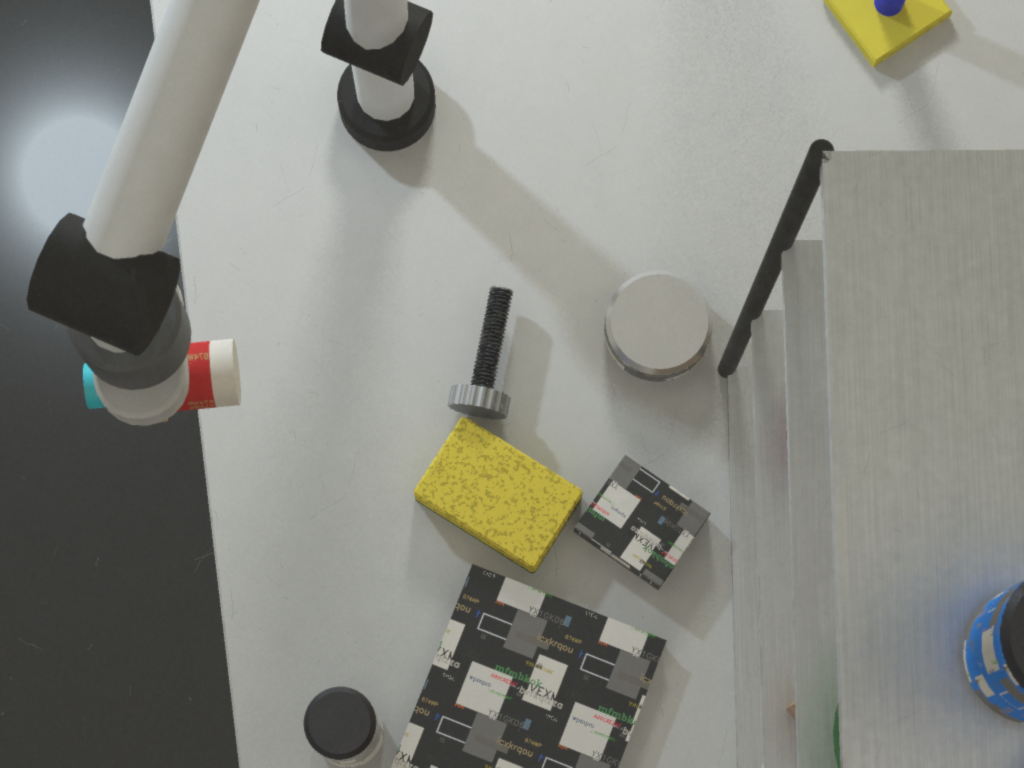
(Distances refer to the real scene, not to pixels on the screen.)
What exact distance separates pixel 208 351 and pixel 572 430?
1.463ft

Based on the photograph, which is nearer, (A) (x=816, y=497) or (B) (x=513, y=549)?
(A) (x=816, y=497)

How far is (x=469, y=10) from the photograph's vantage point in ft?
6.749

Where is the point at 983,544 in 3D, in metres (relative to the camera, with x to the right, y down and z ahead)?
(0.258, 0.088, 1.363)

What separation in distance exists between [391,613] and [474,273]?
283 mm

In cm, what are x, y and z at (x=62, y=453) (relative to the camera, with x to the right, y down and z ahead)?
(-50.2, 7.8, 277.9)

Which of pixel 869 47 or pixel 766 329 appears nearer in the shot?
pixel 766 329

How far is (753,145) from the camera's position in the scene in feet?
6.677

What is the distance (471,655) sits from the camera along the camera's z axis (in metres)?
1.935

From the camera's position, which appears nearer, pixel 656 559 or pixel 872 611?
pixel 872 611

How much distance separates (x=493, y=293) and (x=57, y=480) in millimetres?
950

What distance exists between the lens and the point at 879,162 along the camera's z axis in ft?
4.614

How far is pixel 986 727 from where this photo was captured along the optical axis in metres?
1.344

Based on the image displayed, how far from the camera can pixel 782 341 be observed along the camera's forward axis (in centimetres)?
179.0

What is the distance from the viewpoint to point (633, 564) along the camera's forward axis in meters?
1.939

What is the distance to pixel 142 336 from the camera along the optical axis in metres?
1.390

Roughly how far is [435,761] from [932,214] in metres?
0.711

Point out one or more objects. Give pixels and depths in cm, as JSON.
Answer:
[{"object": "can", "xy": [658, 326], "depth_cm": 196.9}, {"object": "bolt", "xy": [486, 364], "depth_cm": 196.5}]
